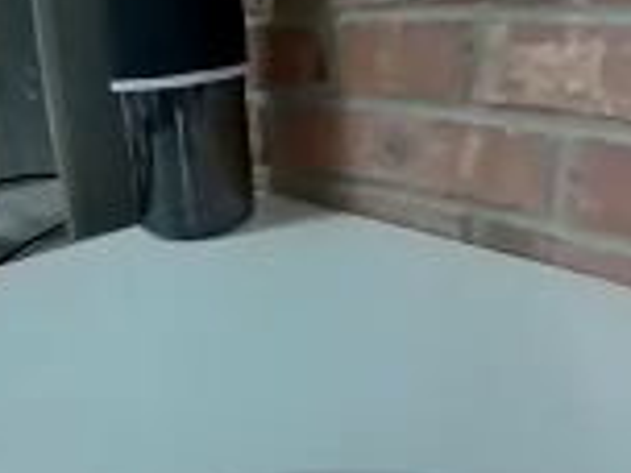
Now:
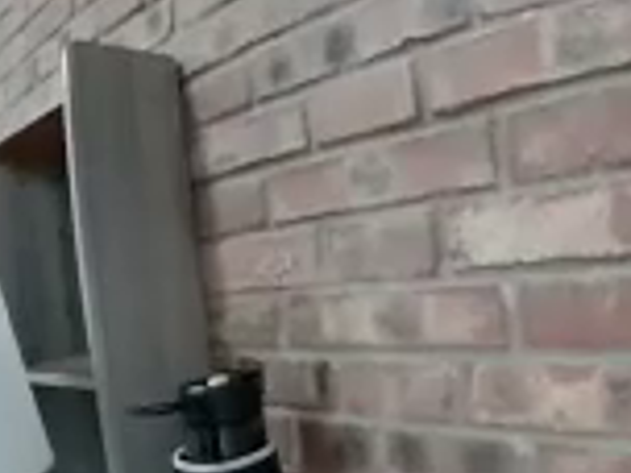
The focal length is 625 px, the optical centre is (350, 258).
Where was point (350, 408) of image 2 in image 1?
out of view
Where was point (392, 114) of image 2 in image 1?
out of view
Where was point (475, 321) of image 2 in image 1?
out of view
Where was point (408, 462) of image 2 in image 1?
out of view
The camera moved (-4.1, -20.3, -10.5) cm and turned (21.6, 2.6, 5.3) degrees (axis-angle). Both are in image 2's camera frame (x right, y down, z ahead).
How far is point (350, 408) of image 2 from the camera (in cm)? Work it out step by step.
Match in image 1: out of view, so can't triangulate
Depth by eye ≈ 54.1 cm
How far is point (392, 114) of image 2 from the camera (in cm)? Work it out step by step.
Match in image 1: out of view, so can't triangulate
Depth by eye ≈ 48.6 cm
